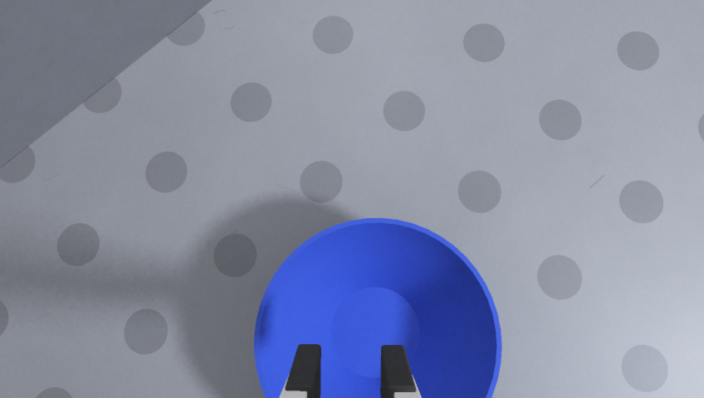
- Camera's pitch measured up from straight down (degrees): 9
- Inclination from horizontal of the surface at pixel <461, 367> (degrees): 52
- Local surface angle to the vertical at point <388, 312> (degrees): 90
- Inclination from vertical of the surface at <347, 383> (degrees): 42
